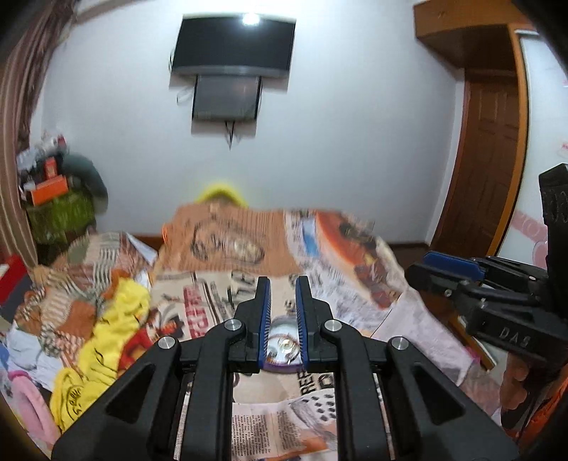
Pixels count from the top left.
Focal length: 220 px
Input: Which is closer to where the photo was taken from, the TV at column 234, row 46 or the blanket at column 220, row 294?
Output: the blanket
Input: Give me the depth of the surface at column 142, row 178.
Output: about 48.7 inches
Input: Need depth of the surface at column 441, row 214 from the camera.
Output: about 71.6 inches
Input: What distance separates the surface at column 156, row 128 from the camera?
Output: about 44.2 inches
Input: What depth would a depth sensor at the camera report for the surface at column 441, row 146?
Output: about 63.0 inches
Input: Compute the depth of the surface at column 187, row 89 in camera coordinates.
Output: about 41.9 inches
Input: Tell me the distance from the viewpoint to the surface at column 300, row 316.
Output: about 3.6 inches
